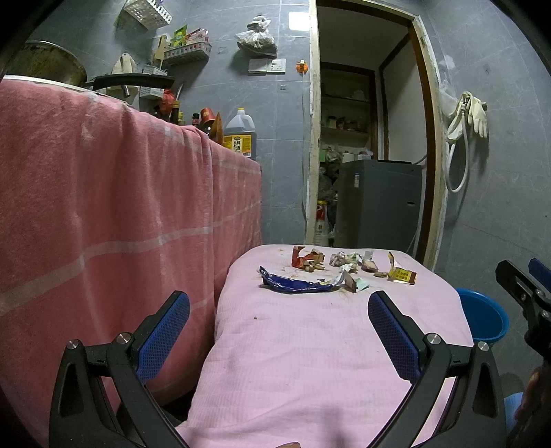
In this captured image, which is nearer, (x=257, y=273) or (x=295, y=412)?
(x=295, y=412)

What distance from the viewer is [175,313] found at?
0.297 ft

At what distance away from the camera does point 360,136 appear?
6.574 ft

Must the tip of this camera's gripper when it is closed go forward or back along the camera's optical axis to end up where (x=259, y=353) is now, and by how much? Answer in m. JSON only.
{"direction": "forward", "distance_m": 0.081}

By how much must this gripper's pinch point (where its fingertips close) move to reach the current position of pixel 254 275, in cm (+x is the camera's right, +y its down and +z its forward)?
(-4.2, 4.7, 26.1)

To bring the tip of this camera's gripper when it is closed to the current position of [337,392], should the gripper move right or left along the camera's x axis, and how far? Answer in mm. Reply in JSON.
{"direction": "right", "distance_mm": 59}

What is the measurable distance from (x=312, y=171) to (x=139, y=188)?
0.831 m

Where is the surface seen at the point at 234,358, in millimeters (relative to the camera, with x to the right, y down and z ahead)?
(-48, 142, 204)

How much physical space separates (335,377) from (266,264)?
0.291m

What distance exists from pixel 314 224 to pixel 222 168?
65.9 centimetres

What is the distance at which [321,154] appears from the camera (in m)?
1.945

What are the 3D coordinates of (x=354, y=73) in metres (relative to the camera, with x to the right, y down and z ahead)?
(0.885, -1.802, 1.769)

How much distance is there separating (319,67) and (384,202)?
913 mm

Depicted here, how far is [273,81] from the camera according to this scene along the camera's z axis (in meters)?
0.787

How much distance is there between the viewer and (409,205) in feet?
4.131

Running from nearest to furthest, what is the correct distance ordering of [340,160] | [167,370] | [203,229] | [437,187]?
[167,370] → [203,229] → [437,187] → [340,160]

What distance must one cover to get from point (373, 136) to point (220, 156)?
2137mm

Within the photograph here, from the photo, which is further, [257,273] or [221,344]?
[257,273]

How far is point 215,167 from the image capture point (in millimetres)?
320

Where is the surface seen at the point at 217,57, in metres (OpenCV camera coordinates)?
(-0.300, -0.876, 0.756)

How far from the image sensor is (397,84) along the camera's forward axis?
135.5cm

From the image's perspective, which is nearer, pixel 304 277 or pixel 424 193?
pixel 304 277

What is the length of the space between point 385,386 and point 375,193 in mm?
1272

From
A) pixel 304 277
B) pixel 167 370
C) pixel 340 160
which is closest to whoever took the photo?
pixel 167 370

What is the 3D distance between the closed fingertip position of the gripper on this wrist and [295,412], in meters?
0.124

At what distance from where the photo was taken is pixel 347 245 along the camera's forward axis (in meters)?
1.487

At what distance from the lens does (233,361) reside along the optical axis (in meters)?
0.198
